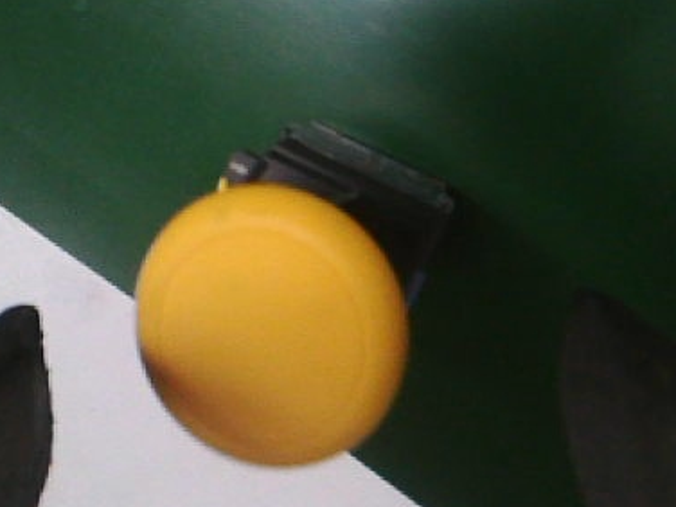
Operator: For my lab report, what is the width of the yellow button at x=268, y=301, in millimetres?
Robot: 34 millimetres.
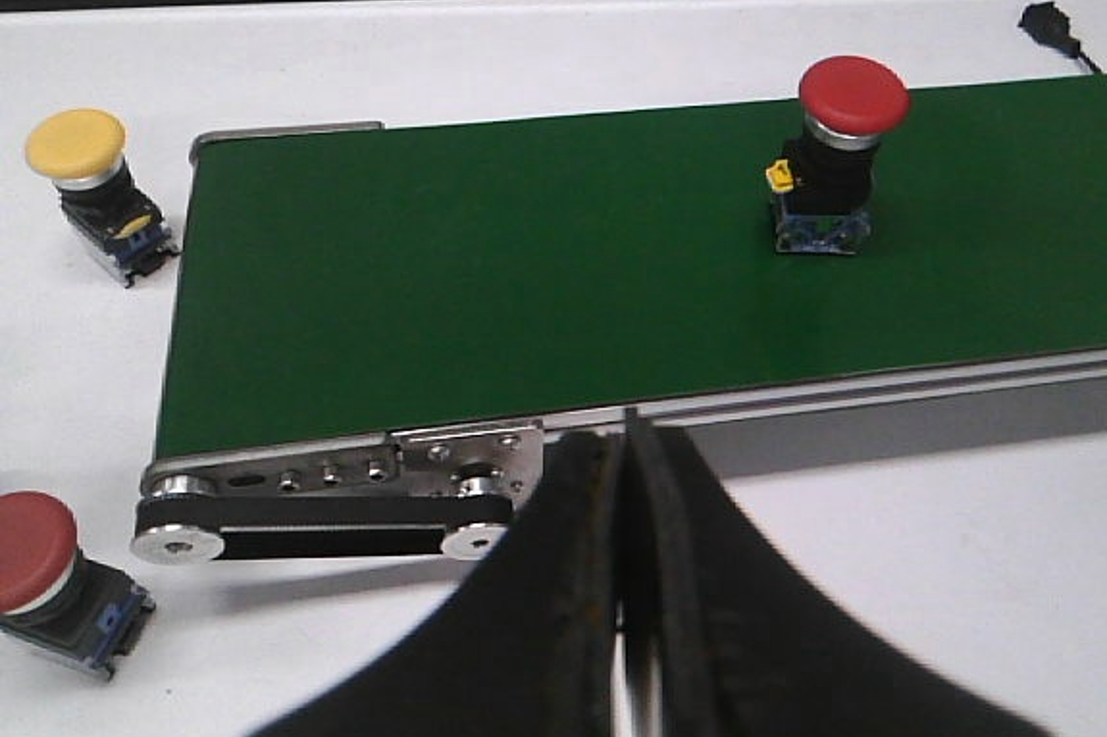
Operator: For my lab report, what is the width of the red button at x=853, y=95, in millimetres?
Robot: 37 millimetres.
